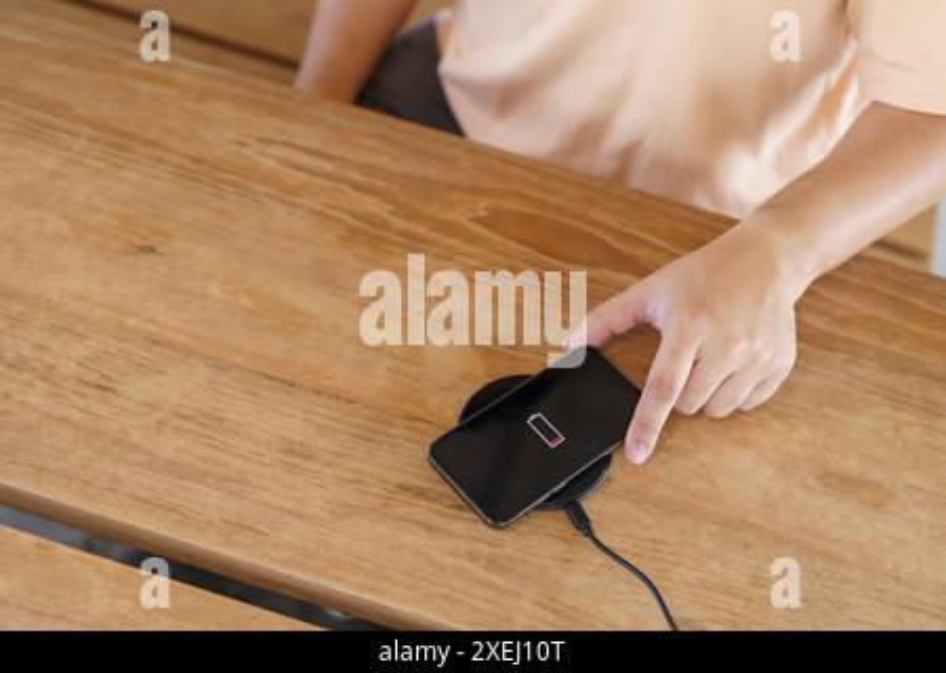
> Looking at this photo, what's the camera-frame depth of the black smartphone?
approximately 977 mm
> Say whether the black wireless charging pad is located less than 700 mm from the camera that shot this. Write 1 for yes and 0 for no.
0
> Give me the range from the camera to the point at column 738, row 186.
approximately 1283 mm
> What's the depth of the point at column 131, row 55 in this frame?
approximately 1119 mm
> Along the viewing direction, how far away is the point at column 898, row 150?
approximately 1064 mm
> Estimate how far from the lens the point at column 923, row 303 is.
approximately 1059 mm
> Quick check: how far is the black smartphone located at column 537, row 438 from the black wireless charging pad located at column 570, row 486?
approximately 44 mm
